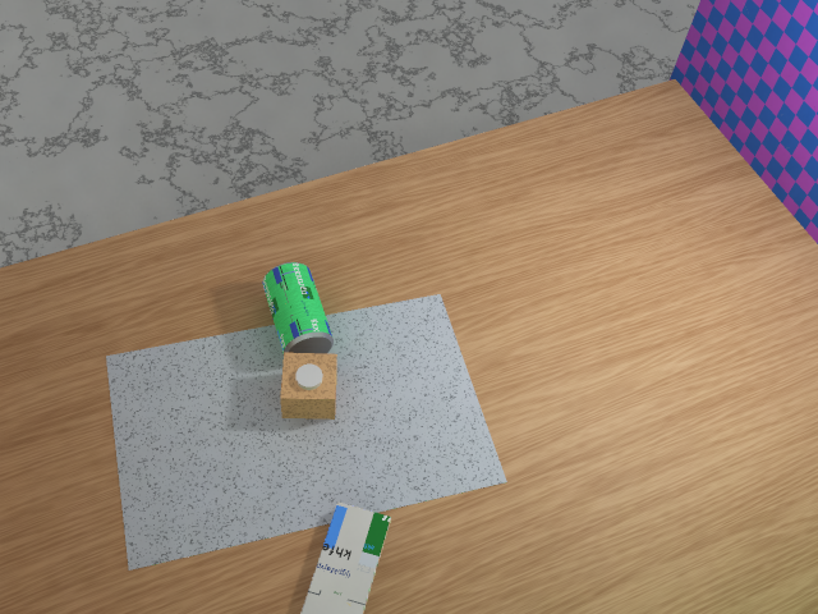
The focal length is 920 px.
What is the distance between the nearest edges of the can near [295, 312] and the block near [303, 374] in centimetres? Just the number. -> 0.6
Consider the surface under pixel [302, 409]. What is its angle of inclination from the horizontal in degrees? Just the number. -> 90
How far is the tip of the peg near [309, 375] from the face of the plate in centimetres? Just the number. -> 0.7
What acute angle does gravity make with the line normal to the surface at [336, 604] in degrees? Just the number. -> 0
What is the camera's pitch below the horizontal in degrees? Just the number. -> 55
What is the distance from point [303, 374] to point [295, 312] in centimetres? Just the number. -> 8.7
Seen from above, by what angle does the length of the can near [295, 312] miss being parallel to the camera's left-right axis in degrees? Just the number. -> 71
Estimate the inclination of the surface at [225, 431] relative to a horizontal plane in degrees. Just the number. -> 0
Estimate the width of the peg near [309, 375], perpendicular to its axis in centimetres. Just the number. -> 3.2
